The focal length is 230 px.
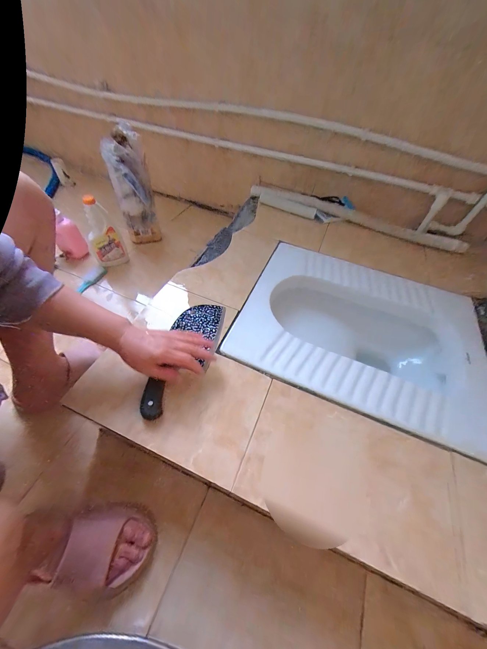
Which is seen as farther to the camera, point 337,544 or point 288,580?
point 288,580

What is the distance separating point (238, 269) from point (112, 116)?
97.1cm

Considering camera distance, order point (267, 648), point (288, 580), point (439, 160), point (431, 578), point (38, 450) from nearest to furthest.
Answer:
point (431, 578) < point (267, 648) < point (288, 580) < point (38, 450) < point (439, 160)

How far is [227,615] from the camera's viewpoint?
1.171 ft

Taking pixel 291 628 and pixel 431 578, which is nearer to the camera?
pixel 431 578

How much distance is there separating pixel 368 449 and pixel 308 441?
0.10m

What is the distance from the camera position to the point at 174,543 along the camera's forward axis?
0.41m

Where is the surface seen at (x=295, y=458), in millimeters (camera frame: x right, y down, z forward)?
(78, 200, 349)

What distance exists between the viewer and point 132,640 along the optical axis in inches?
9.65

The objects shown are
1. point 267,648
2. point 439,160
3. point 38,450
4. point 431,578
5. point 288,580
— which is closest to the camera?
point 431,578

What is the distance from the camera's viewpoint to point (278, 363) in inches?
17.39

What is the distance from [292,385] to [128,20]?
106.8 centimetres

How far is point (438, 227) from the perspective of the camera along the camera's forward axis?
788 mm

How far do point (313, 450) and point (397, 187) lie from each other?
832mm

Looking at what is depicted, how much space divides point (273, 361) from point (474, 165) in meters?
0.77

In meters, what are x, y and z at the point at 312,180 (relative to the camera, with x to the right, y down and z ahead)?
(0.253, -0.532, 0.863)

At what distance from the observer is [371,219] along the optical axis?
0.73 m

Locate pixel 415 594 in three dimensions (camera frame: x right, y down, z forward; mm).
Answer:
(286, 450, 390)

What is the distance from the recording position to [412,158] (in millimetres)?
654

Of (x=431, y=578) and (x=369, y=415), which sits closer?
(x=431, y=578)

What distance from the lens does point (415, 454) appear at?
1.203 feet

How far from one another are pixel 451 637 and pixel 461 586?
197mm

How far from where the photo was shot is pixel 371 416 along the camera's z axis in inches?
15.48
